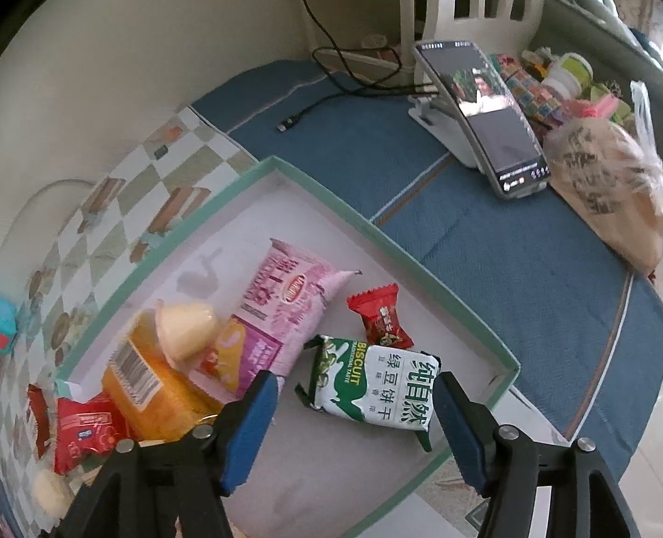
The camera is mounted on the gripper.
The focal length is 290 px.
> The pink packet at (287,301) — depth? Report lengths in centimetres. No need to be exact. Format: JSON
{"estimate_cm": 15}
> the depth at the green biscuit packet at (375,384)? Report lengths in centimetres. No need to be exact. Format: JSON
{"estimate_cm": 13}
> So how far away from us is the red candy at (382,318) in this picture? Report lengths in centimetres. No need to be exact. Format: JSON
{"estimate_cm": 15}
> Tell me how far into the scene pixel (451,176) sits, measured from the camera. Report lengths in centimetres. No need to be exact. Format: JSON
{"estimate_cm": 22}
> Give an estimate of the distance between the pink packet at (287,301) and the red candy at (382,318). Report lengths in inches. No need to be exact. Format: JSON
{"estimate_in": 2}
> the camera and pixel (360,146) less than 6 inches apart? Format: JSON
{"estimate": false}
